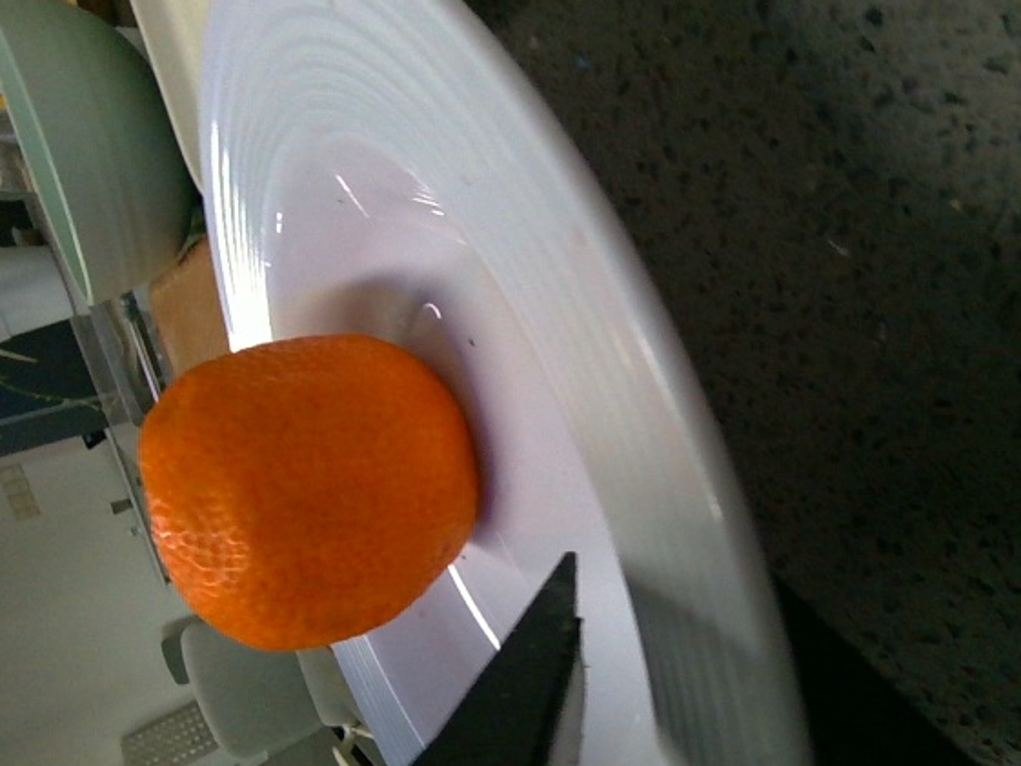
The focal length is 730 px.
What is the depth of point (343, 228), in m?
0.154
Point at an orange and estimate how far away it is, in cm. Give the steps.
Position in the image: (308, 486)
Edge pixels: (152, 524), (475, 460)
Size in the image = sqrt((475 - 152)**2 + (524 - 460)**2) = 329 px
Physical size ~ 6.2 cm
Distance from the camera = focal length * physical size / size in the image = 730 * 6.2 / 329 = 13.8 cm
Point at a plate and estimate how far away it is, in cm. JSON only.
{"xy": [546, 328], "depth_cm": 7.1}
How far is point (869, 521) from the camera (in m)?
0.099
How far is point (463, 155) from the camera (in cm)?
7.7
